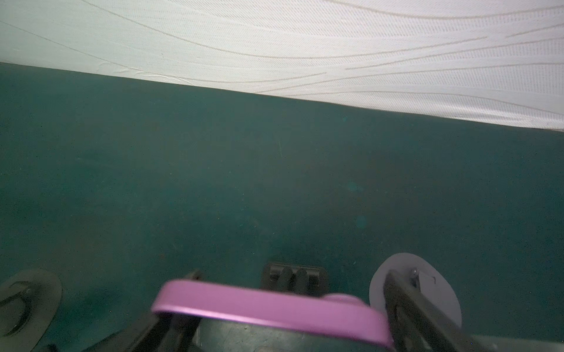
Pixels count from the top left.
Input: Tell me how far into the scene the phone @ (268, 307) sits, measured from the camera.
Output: The distance from the camera to the phone @ (268, 307) comes out to 52 millimeters.
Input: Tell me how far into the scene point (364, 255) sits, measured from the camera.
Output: The distance from the camera to point (364, 255) comes out to 222 millimeters.
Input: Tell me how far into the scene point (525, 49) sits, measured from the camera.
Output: The distance from the camera to point (525, 49) comes out to 231 millimeters.
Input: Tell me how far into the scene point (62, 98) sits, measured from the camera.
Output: The distance from the camera to point (62, 98) comes out to 356 millimeters.
